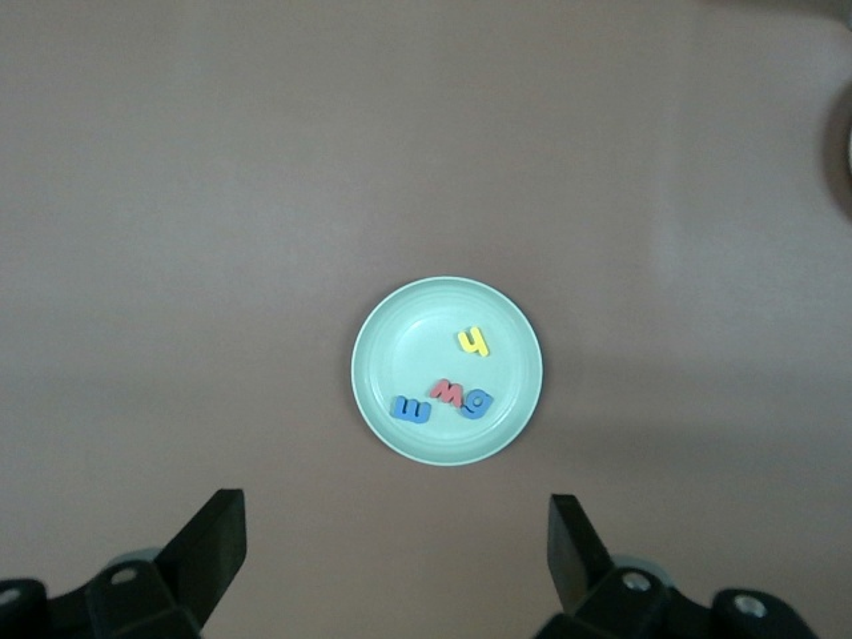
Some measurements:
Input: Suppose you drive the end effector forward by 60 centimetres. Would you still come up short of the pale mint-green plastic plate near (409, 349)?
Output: No
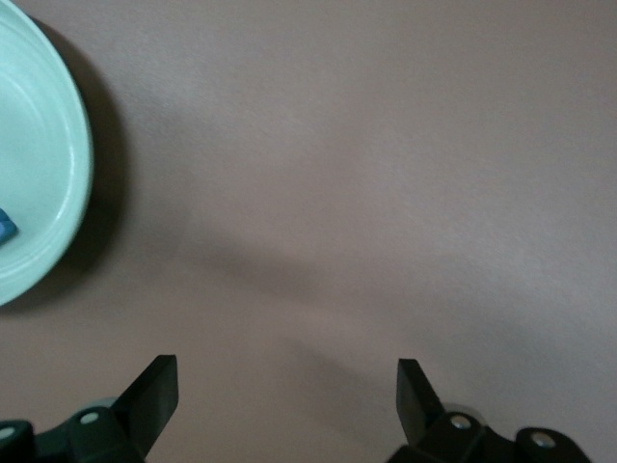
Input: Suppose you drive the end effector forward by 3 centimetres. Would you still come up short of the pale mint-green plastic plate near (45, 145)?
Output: Yes
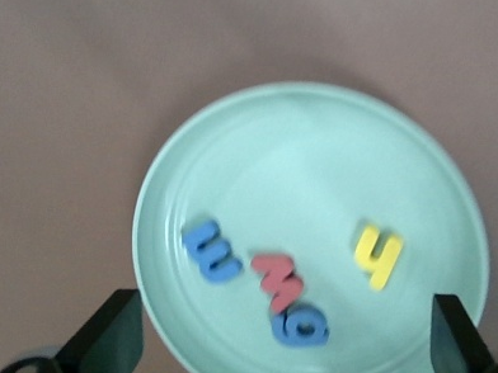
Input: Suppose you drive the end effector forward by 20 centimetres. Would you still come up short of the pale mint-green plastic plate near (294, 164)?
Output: No
